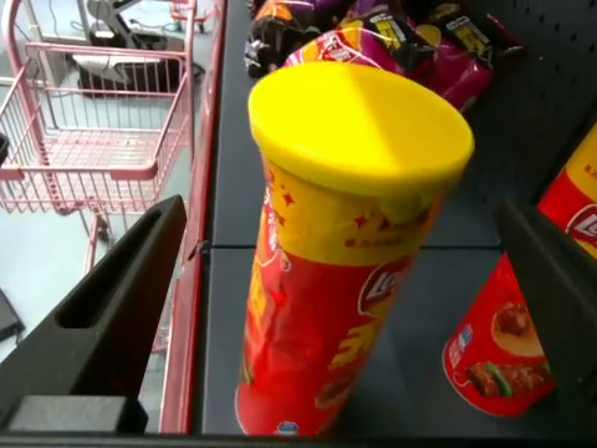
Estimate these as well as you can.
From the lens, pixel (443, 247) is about 0.402 metres away.
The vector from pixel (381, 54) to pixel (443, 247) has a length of 0.204 metres.
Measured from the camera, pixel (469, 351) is 0.267 metres away.
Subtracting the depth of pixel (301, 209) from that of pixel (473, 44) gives 0.284 metres.
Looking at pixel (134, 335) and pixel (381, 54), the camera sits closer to pixel (134, 335).
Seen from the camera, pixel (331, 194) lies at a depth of 0.109 metres.
